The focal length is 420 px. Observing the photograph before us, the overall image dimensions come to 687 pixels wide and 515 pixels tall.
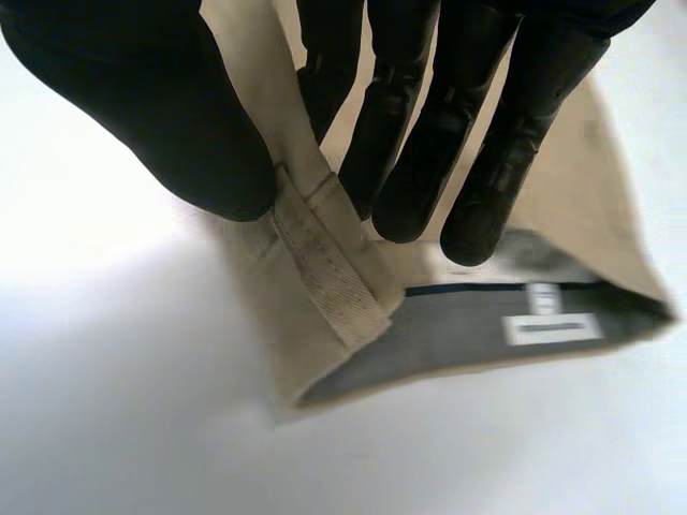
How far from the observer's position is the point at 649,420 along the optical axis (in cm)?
30.0

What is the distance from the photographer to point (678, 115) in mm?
490

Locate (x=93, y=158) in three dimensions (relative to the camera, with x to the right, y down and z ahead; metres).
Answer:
(-0.139, -0.054, 0.238)

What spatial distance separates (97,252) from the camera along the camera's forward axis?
22.5 centimetres

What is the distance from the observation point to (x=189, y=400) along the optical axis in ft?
0.714

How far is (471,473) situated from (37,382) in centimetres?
24.1

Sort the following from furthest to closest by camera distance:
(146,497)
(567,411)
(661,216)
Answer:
(661,216) → (567,411) → (146,497)

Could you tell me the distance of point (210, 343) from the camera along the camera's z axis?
22.7cm

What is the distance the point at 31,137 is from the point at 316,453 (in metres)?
0.235

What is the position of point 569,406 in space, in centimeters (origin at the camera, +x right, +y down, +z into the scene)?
(15.5, 10.3, 28.4)

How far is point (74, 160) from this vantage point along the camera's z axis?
0.772ft

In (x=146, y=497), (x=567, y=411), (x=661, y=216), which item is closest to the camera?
(x=146, y=497)

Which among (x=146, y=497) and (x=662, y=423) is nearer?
(x=146, y=497)

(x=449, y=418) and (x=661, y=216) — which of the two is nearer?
(x=449, y=418)

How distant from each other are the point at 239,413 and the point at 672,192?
1.570 feet

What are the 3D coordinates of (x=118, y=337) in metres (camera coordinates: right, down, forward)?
(-0.114, 0.043, 0.217)

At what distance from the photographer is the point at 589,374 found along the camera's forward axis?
29.5 centimetres

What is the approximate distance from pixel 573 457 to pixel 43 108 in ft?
1.281

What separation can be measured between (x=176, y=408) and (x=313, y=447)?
0.248 feet

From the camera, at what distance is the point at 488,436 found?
0.857ft

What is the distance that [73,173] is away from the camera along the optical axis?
0.233m

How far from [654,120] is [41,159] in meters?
0.584

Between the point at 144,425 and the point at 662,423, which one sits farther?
the point at 662,423
